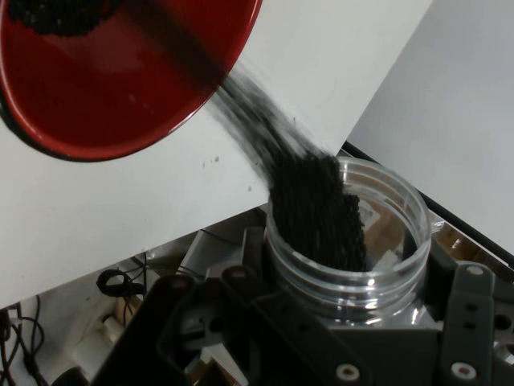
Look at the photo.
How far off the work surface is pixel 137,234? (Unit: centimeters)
0.0 cm
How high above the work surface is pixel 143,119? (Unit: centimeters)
5.1 cm
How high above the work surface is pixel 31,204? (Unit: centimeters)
0.0 cm
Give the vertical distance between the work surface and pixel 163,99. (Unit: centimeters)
4.8 cm
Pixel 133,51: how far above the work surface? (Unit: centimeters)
1.9 cm
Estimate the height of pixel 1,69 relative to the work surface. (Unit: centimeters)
6.0 cm
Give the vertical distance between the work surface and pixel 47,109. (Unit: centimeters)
4.3 cm
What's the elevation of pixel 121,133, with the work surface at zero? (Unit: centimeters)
5.4 cm
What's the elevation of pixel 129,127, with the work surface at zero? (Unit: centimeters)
5.2 cm
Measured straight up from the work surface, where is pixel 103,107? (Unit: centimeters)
3.7 cm
